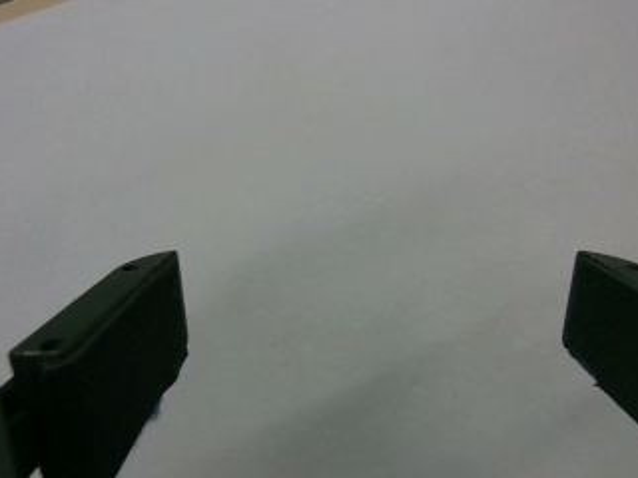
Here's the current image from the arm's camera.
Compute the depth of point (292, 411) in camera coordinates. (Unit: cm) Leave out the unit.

14.3

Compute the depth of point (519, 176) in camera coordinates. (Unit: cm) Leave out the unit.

17.8

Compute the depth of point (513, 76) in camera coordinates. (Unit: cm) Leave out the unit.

21.2

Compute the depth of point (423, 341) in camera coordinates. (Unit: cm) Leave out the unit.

14.7

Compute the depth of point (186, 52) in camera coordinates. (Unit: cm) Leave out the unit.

27.2

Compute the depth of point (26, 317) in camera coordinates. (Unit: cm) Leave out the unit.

18.3

